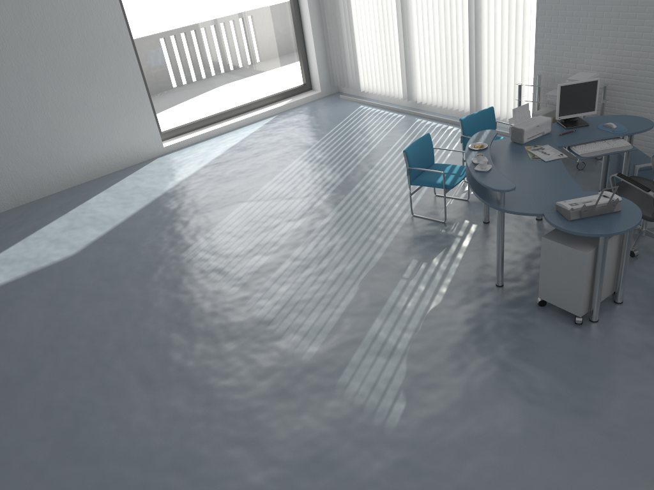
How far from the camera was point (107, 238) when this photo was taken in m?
6.38

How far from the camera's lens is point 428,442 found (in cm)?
338

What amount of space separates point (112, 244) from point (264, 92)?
14.7 feet

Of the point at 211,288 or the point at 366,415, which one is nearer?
the point at 366,415

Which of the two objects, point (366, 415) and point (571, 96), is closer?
point (366, 415)

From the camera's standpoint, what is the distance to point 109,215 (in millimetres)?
6921

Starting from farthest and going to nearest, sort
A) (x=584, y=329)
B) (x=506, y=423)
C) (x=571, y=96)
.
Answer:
1. (x=571, y=96)
2. (x=584, y=329)
3. (x=506, y=423)

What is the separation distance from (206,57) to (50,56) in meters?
2.35

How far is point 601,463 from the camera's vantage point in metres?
3.10

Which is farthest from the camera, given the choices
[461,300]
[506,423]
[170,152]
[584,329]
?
[170,152]

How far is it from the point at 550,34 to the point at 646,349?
3.93m

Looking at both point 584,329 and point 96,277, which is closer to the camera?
point 584,329

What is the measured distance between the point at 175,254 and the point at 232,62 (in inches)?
177

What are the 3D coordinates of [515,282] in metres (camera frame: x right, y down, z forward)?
(1.53, 0.31, 4.60)

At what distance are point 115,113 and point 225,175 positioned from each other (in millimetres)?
1945

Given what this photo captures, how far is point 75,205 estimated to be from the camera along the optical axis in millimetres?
7333

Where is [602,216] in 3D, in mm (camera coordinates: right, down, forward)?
(1866, -192, 3836)

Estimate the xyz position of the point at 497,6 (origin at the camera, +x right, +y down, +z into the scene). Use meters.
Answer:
(2.02, -2.83, 6.72)

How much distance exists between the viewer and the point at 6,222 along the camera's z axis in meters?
7.19

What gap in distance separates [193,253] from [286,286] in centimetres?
129

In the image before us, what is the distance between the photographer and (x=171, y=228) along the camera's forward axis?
6356mm

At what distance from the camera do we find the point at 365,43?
884 centimetres

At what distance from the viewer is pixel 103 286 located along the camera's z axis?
547 centimetres
